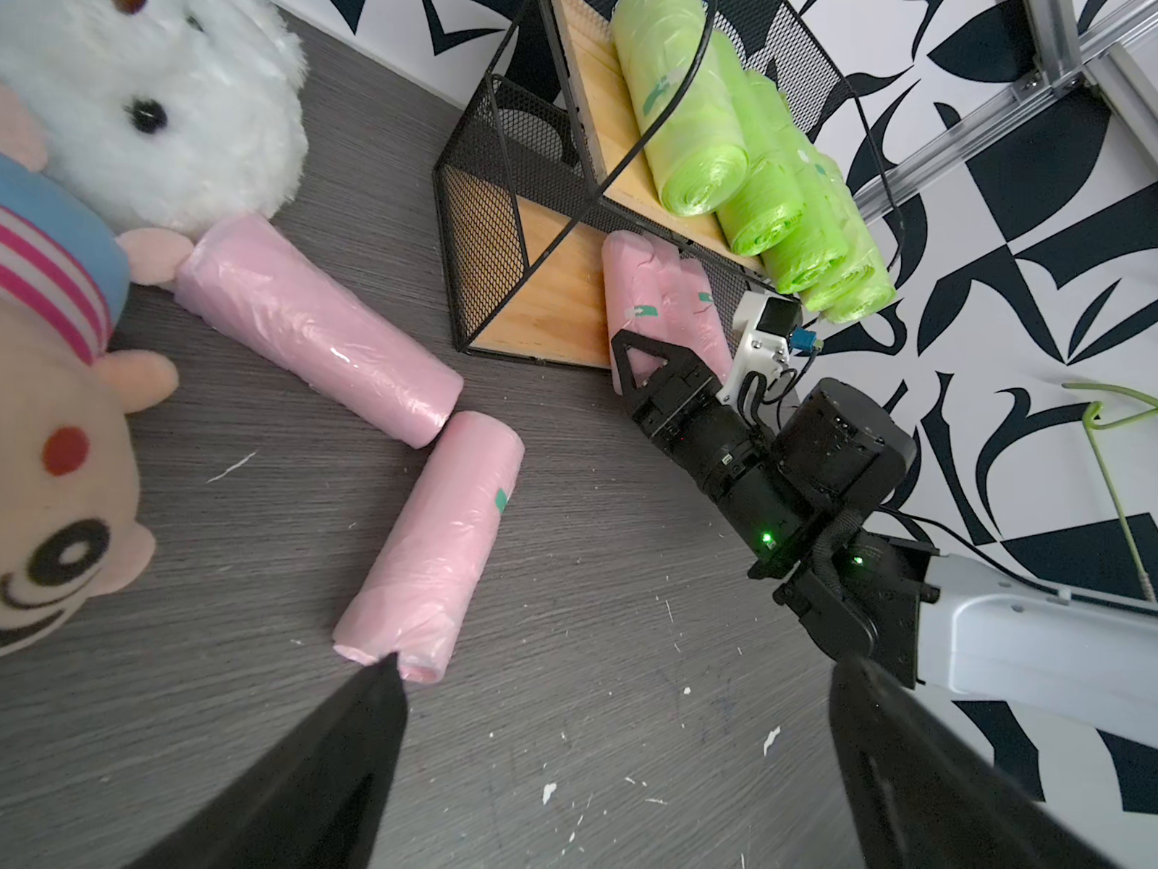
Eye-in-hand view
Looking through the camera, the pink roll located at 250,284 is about 23.1 cm away.
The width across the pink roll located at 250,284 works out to 4.9 cm.
